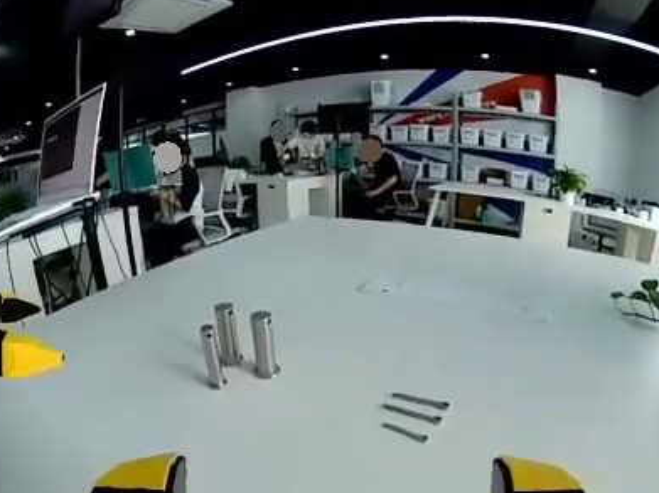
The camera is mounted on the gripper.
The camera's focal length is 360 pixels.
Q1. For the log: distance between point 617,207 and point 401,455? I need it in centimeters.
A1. Straight line: 388 cm.

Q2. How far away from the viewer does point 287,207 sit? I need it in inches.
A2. 142 in from the camera.

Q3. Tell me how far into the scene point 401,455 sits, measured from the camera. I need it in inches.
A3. Around 9 in.

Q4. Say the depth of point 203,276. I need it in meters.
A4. Looks like 0.63 m.

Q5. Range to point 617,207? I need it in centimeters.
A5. Point 617,207 sits about 274 cm away.

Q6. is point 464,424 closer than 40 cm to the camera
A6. yes

